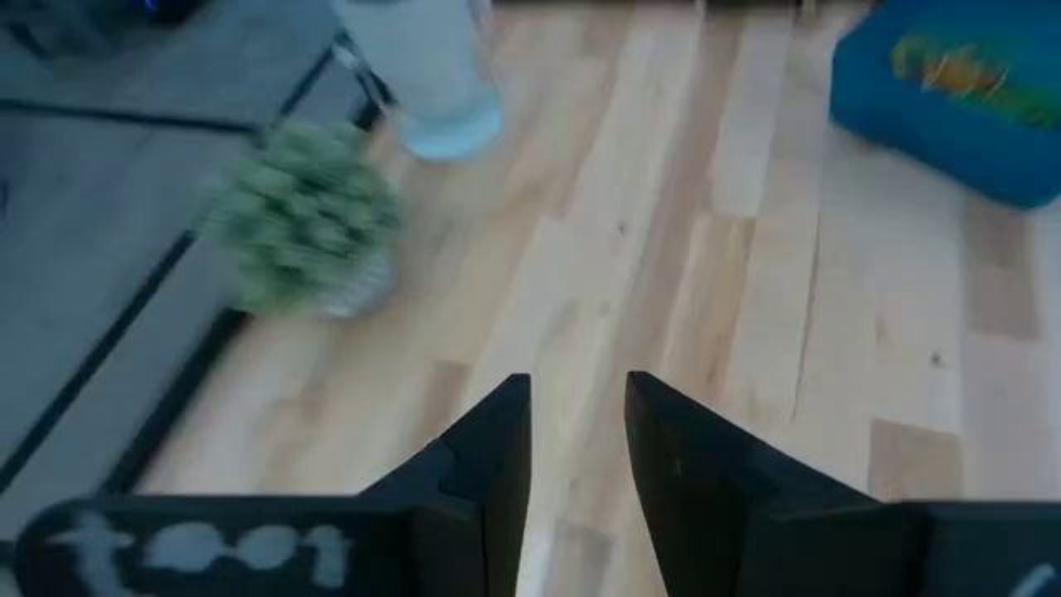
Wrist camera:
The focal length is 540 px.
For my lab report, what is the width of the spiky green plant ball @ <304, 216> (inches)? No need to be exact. 4 inches
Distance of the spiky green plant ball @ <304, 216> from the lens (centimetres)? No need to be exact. 36 centimetres
